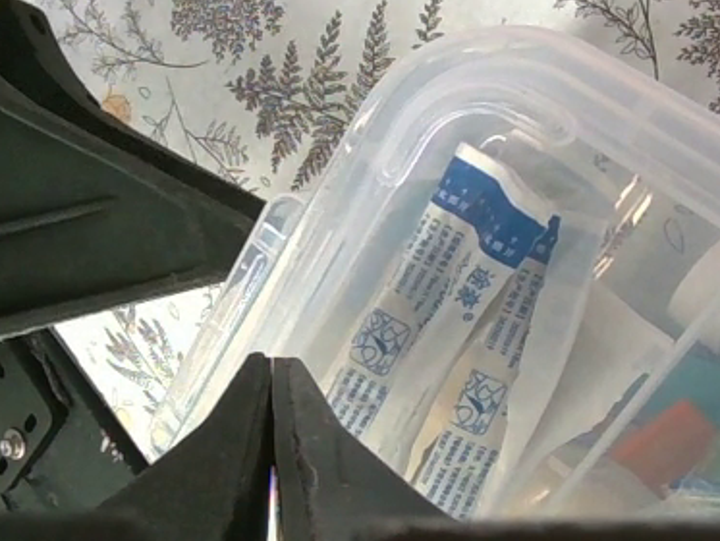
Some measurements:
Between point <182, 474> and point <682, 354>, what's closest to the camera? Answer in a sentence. It looks like point <182, 474> is nearer.
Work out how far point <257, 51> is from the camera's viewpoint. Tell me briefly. Looks like 31.1 cm.
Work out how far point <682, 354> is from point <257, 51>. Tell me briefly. Around 18.2 cm.
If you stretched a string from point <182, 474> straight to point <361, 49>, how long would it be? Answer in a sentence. That's roughly 22.5 cm.
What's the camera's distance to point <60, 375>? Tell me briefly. Maybe 38.1 cm.
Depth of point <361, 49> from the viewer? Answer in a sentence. That's 29.0 cm.
